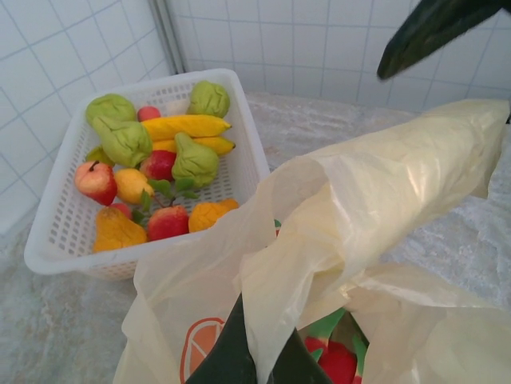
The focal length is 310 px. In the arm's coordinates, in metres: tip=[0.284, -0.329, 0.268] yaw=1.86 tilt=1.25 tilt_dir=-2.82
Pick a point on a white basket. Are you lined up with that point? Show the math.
White basket: at (48, 241)
Going straight down, the gripper lands: below the picture
Offset right in the picture ≈ -0.244 m
Offset up in the picture ≈ 0.152 m
Picture right, in the arm's axes = (cos(yaw), sin(yaw)) = (cos(1.86), sin(1.86)) = (-0.285, 0.958)
Picture up, in the arm's axes = (-sin(yaw), cos(yaw)) = (-0.958, -0.285)
Move = offset right * picture right + offset up * picture up = -0.244 * (-0.285, 0.958) + 0.152 * (-0.958, -0.285) = (-0.076, -0.277) m
Target = tip + move = (0.284, -0.329) + (-0.076, -0.277) = (0.208, -0.606) m
Length of the move = sqrt((-0.076)^2 + (-0.277)^2) = 0.287 m
Lined up (within 0.02 m)? 0.287 >= 0.02, so no
